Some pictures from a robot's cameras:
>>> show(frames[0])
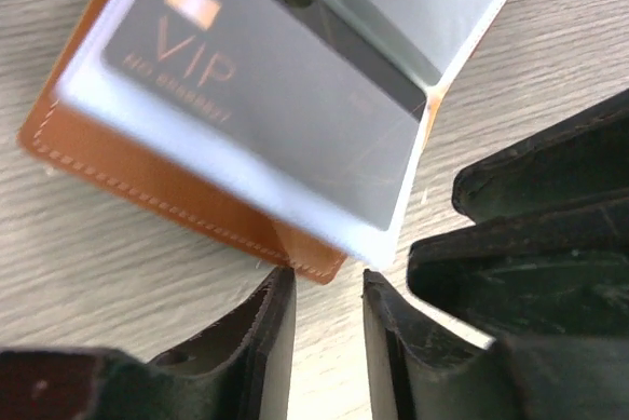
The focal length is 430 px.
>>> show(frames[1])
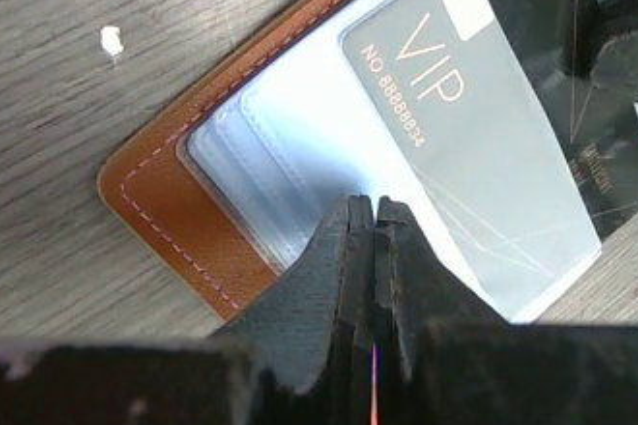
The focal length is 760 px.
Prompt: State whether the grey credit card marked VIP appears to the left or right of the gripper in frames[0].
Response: left

